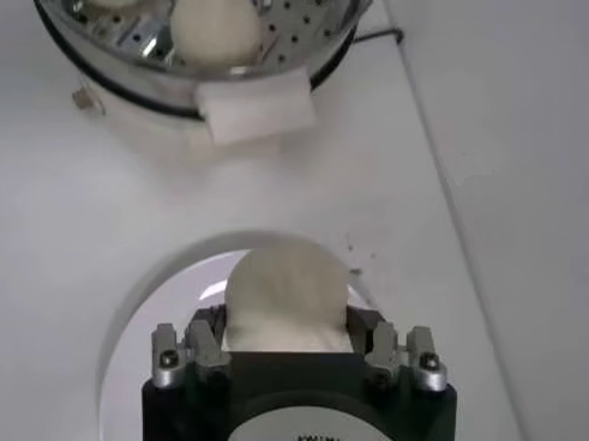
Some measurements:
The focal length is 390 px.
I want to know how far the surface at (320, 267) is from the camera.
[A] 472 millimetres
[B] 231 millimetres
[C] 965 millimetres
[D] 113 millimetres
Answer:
[B] 231 millimetres
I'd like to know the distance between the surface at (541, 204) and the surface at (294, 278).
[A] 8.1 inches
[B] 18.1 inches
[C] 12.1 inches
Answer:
[C] 12.1 inches
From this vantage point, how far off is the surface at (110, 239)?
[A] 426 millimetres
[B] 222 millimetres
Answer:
[A] 426 millimetres
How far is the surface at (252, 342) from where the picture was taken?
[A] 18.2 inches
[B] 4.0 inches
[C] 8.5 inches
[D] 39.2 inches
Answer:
[C] 8.5 inches
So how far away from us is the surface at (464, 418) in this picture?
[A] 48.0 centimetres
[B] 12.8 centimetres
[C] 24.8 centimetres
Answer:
[A] 48.0 centimetres
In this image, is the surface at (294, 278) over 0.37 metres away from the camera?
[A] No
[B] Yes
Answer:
[A] No
